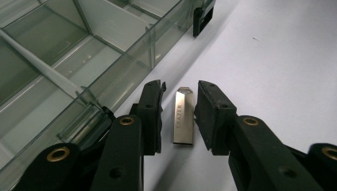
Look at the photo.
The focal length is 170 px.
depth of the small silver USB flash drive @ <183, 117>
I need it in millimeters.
Roughly 109 millimeters from the viewpoint.

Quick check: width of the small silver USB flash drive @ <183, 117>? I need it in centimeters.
I'd put it at 1.2 centimeters.

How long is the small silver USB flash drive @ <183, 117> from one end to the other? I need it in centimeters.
Probably 3.7 centimeters.

